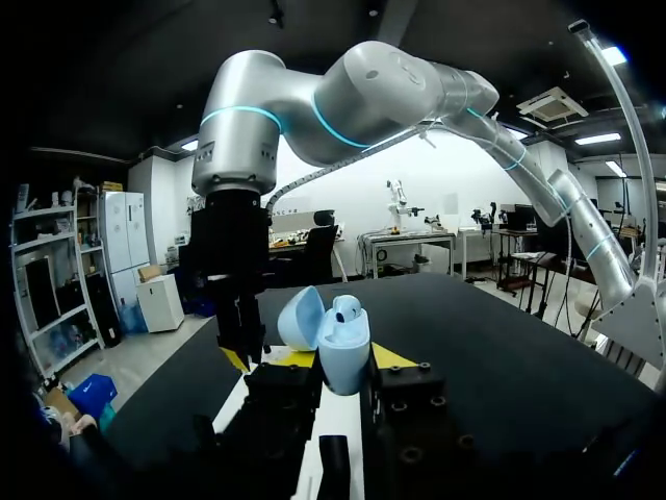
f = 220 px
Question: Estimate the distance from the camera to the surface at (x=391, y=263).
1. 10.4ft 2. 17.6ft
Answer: 1

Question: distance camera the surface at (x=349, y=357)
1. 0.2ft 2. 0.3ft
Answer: 2

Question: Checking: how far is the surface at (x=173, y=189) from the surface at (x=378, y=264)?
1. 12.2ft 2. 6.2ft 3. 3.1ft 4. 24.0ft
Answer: 1

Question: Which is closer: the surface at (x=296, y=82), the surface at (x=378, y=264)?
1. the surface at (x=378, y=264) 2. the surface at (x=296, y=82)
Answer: 2

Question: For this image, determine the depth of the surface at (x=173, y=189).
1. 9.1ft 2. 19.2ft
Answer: 1

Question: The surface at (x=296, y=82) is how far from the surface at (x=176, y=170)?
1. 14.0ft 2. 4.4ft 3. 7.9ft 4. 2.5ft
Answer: 1

